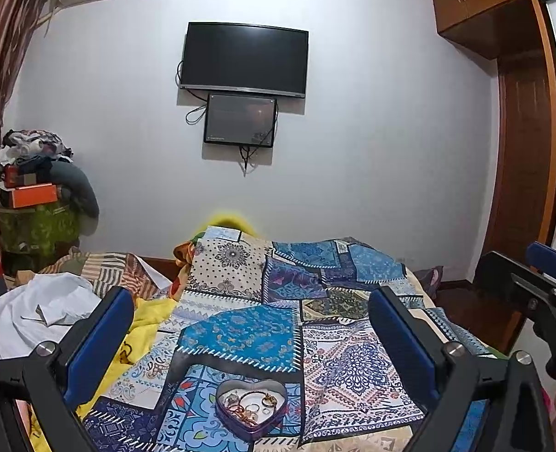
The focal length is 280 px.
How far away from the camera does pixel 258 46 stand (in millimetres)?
1390

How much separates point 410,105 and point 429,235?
0.959 m

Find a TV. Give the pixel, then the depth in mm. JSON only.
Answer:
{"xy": [244, 59], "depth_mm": 1402}

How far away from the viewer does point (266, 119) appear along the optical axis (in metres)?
1.506

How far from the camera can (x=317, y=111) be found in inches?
63.07

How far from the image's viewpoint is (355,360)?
0.420m

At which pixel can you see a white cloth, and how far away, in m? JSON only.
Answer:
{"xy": [38, 312], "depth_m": 0.546}

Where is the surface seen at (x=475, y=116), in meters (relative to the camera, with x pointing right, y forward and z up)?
(1.624, 1.743, 0.837)

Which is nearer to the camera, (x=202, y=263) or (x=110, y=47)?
(x=202, y=263)

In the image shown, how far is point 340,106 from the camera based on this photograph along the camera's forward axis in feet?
5.282

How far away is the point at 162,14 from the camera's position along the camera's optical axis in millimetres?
1304

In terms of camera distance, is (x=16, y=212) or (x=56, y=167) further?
(x=56, y=167)

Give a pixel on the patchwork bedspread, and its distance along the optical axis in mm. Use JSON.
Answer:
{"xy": [250, 331], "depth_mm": 534}

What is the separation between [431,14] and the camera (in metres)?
1.496

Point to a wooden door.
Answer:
(526, 152)

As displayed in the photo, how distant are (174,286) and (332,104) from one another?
137.3cm

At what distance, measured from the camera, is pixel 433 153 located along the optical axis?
176.7 cm

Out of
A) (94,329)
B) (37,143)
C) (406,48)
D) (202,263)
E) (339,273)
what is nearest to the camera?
(94,329)

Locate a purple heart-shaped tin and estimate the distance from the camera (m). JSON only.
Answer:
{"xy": [251, 407], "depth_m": 0.331}

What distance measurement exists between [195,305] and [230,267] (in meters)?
0.163

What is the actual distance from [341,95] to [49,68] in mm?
2040

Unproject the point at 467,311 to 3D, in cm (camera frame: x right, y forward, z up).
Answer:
(149.8, 177.6, -68.5)
